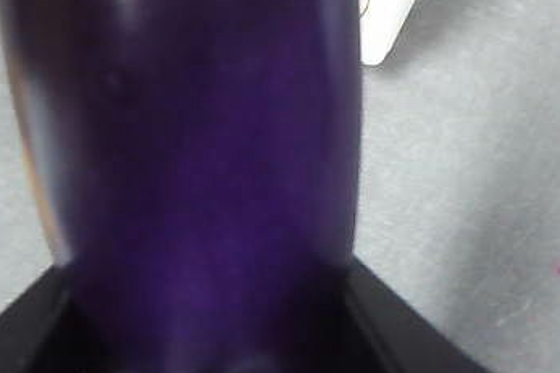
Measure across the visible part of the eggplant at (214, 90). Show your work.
Real span ~ 4.1 cm
Edge pixels: (16, 110), (360, 76)
Apparent span = sqrt((360 - 16)**2 + (110 - 76)**2) = 346 px
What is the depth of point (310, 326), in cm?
9.5
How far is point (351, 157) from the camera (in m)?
0.091
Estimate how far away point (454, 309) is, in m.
0.371
